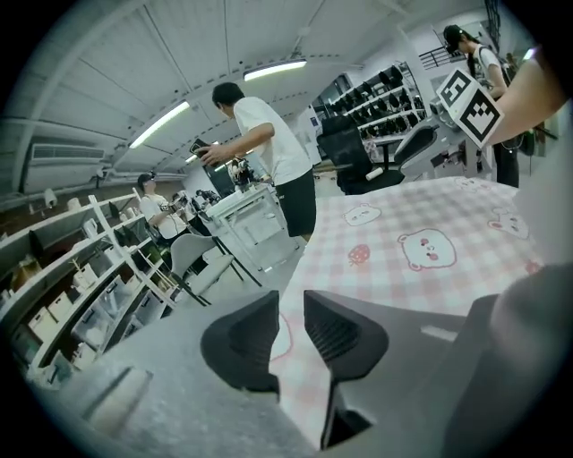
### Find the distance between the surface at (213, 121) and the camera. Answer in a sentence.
The depth is 2.88 m.

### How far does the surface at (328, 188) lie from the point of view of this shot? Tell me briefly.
3.09 m, roughly.

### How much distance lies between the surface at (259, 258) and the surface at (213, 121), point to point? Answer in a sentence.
I get 3.88 m.

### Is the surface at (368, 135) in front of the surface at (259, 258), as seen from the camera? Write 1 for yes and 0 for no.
0

